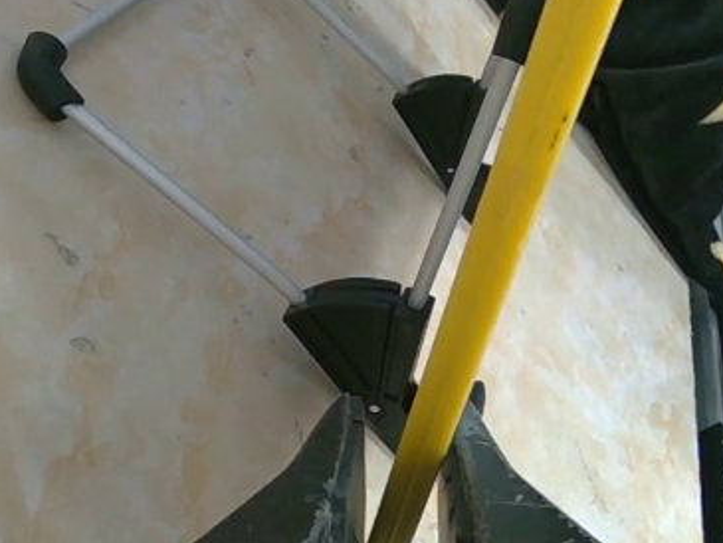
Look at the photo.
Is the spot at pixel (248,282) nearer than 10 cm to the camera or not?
no
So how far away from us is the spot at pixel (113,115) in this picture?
25.0 cm, roughly.
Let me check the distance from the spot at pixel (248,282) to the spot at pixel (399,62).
About 20.2 cm.
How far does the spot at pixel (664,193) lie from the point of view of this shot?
Estimated at 60.3 cm.
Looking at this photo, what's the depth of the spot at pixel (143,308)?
Maybe 22.2 cm.
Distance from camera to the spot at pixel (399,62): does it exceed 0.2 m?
yes
